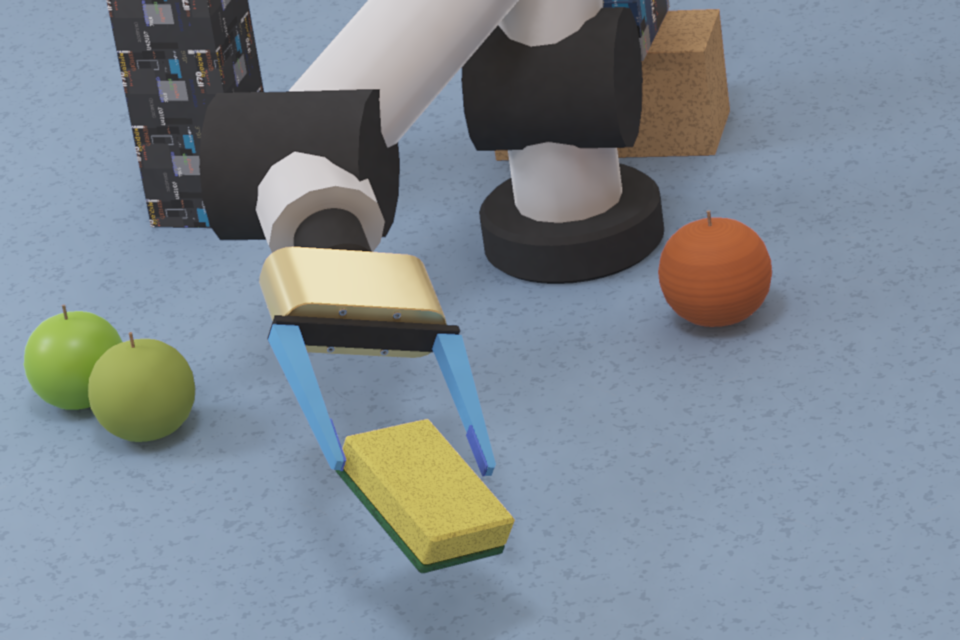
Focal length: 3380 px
The range from the camera to the sponge at column 425, row 496 is 187 cm.
In camera coordinates, the spot at column 799, row 635 has a depth of 185 cm.
The z-distance from the camera to the spot at column 634, row 118 is 225 cm.
The photo places the spot at column 505, row 513 at a depth of 187 cm.
The z-distance from the camera to the spot at column 334, row 258 is 201 cm.
The camera depth at the spot at column 252, row 315 is 228 cm.
